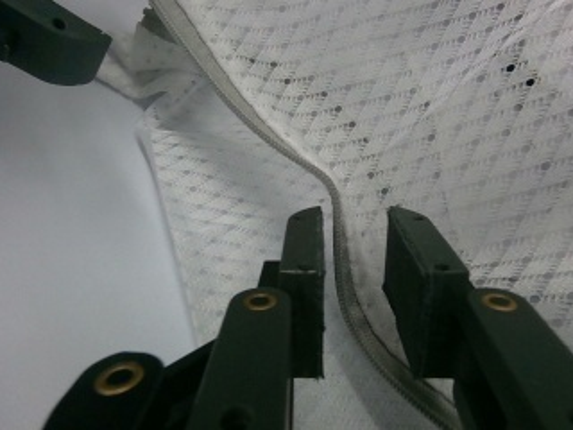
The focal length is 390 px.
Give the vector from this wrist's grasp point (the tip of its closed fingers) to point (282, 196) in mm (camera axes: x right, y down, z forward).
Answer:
(-20, -13, 24)

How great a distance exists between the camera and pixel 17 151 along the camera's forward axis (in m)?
0.150

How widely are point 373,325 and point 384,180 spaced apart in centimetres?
5.9

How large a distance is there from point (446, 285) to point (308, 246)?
0.029m

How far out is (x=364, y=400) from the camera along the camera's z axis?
0.330ft

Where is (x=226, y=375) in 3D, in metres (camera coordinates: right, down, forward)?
(-0.008, 0.022, 0.053)

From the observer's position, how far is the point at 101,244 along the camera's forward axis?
0.131m

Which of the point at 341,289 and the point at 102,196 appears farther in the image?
the point at 102,196

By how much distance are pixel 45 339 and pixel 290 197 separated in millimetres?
82

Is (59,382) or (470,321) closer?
(470,321)

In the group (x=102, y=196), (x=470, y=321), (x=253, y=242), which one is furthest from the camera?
(x=102, y=196)

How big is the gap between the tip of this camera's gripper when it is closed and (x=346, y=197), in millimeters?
25

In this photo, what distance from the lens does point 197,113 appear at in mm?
159

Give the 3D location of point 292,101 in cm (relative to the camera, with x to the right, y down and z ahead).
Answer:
(0.3, -4.4, 15.1)

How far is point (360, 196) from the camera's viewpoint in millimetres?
132

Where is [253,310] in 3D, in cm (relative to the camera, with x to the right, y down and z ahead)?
(-0.5, 1.6, 6.7)

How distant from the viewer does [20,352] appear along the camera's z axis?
113 mm

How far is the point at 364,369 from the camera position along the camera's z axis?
0.092m

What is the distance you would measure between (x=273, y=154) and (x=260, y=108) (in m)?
0.020

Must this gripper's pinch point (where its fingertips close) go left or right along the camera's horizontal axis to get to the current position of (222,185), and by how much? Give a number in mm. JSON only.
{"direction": "left", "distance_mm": 41}

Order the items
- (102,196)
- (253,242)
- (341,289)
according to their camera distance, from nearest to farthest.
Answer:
(341,289), (253,242), (102,196)

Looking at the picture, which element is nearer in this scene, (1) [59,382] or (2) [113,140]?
(1) [59,382]

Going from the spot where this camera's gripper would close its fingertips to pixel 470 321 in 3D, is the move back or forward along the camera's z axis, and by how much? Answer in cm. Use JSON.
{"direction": "back", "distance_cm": 4.7}

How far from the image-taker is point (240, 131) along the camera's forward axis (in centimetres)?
15.6

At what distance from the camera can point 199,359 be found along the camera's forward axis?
6.5 cm

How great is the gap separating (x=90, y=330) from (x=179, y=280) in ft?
0.090

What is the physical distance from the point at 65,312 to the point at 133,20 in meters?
0.140
